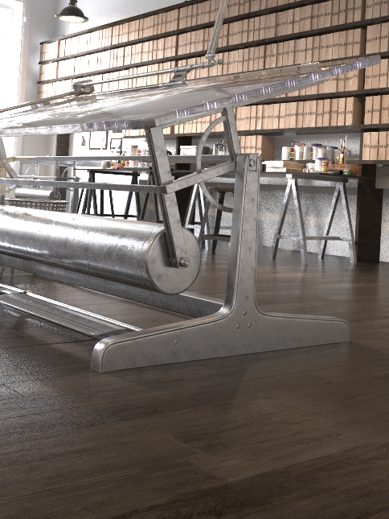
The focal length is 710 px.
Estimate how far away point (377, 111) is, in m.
5.447
